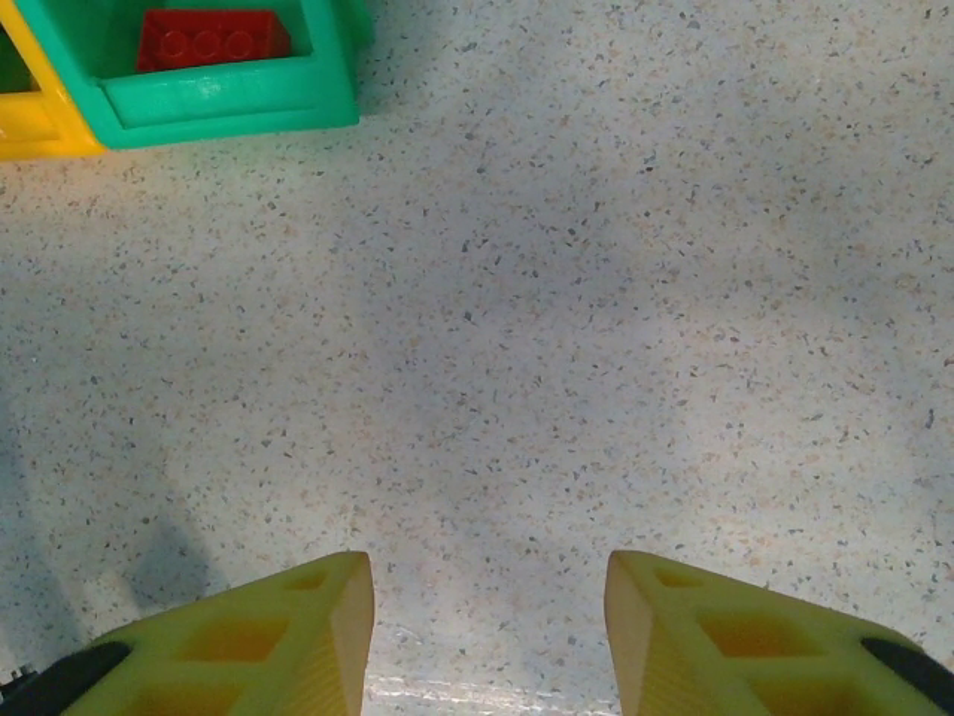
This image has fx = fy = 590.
The approach depth from the fingertips to the green end bin near (303, 90) is about 198mm.
Laterally, the red plastic brick lies away from the gripper tips by 140mm left.
With respect to the gripper tips, the lateral displacement of the green end bin near (303, 90) is 75mm left.
For the fingertips to be even with the red plastic brick, the arm must advance 237mm.
In the wrist camera frame, the gripper points at the red plastic brick by going up.
